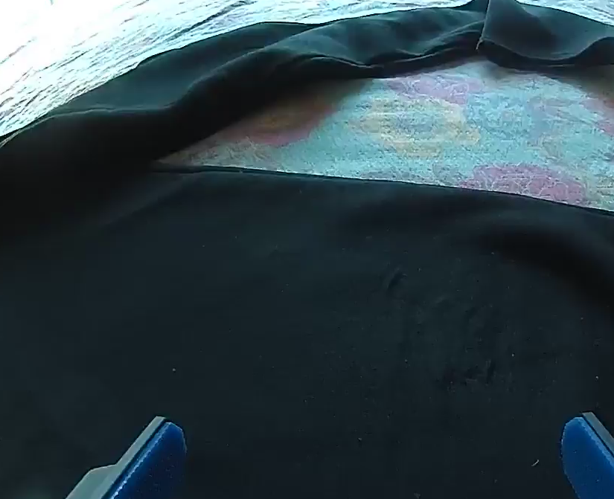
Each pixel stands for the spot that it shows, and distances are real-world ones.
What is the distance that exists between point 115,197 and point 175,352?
0.12 meters

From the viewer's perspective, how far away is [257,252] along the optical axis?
0.690 ft

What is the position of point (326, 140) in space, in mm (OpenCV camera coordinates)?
(11, -69, 284)

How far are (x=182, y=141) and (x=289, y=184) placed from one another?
11.4 centimetres

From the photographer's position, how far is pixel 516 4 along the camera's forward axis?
0.36 meters

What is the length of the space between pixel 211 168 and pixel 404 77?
6.76 inches

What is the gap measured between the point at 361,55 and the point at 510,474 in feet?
1.09

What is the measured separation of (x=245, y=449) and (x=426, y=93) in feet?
0.88

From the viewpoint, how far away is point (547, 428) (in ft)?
0.42

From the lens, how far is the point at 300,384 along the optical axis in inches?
6.23

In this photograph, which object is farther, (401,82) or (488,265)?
(401,82)

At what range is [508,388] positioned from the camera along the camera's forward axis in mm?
141

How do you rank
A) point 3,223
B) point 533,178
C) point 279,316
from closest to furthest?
point 279,316
point 533,178
point 3,223

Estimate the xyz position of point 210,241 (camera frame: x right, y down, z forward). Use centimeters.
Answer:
(-4.7, -0.4, 22.0)

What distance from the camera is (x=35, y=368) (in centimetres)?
17.7

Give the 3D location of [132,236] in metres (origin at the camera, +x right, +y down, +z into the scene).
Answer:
(-0.092, -0.008, 0.229)

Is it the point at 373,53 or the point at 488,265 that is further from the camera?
the point at 373,53

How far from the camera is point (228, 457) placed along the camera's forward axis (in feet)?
0.47

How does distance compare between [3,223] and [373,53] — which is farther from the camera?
[373,53]

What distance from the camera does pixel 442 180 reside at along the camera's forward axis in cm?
23.7

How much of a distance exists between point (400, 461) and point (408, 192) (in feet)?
0.43

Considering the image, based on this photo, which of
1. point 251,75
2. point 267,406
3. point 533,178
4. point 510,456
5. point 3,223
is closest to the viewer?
point 510,456

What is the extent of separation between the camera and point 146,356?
0.18 metres
